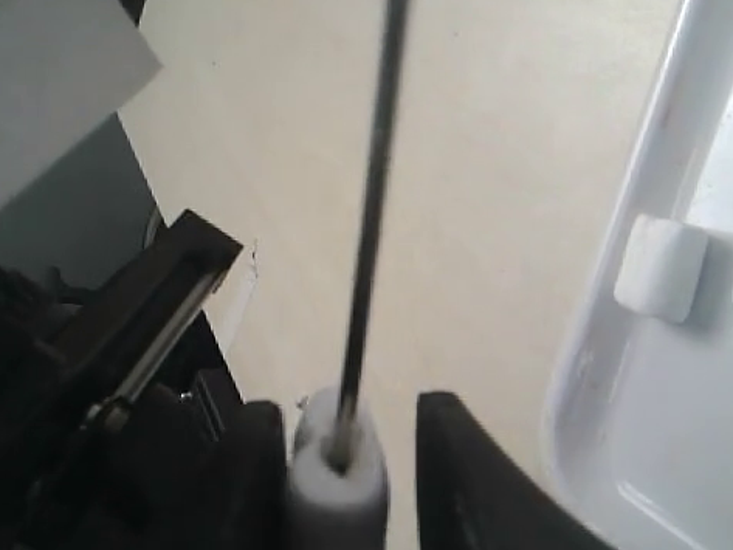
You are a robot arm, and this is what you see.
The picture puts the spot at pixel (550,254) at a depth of 10.3 inches.
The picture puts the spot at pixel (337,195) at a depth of 14.9 inches.
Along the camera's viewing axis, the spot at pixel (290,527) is 3.9 inches out.
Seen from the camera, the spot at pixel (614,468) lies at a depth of 9.1 inches.
